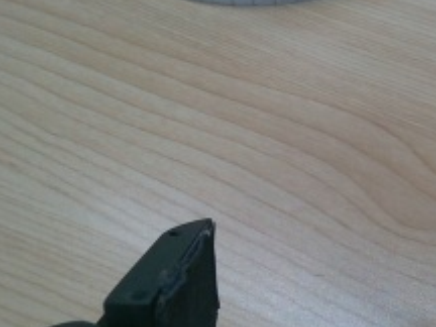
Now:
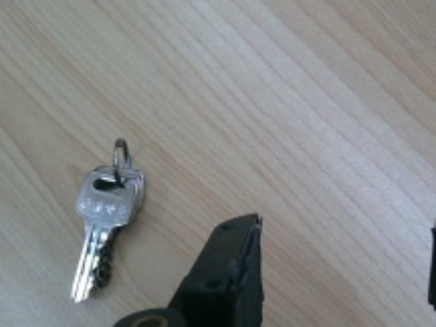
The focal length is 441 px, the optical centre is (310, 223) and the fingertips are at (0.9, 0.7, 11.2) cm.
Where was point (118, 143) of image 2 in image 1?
out of view
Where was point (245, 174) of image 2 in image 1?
[41, 197]
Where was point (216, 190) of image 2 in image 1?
[8, 222]
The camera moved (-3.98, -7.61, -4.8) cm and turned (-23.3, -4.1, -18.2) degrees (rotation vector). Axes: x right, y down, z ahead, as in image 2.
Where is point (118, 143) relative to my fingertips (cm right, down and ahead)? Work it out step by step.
Same point in image 1: out of view, so can't triangulate
Estimated depth ≈ 18.7 cm
Right of the camera = (x - centre x) × depth / focal length = (118 - 310) × 18.7 / 441 = -8.1 cm
Down from the camera = (y - centre y) × depth / focal length = (143 - 223) × 18.7 / 441 = -3.4 cm
Offset = (right, down, depth) - fingertips = (-8.1, -3.4, 18.7) - (0.9, 0.7, 11.2) = (-9.0, -4.1, 7.5) cm
Between the fingers? no
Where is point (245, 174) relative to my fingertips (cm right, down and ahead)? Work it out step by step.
Same point in image 1: (41, 197)
Lens distortion: small
Corrected for the turn = (41, 197) rotated by (23.3, 4.1, 18.2) degrees = (99, -83)
Shift in y = -83 - 174 = -257 px
Pixels from centre = -83 - 223 = -306 px
Depth = (focal length × move down - pixels from centre × move ahead) / shift = (441 × (-7.61) - (-306) × (-4.8)) / (-257) = (-3356.01 - 1468.8) / (-257) = -4824.81 / (-257) = 18.8 cm
Right of the camera = (x - centre x) × depth / focal length = (245 - 310) × 18.8 / 441 = -2.8 cm
Down from the camera = (y - centre y) × depth / focal length = (174 - 223) × 18.8 / 441 = -2.1 cm
Offset = (right, down, depth) - fingertips = (-2.8, -2.1, 18.8) - (0.9, 0.7, 11.2) = (-3.7, -2.8, 7.6) cm
Between the fingers? no
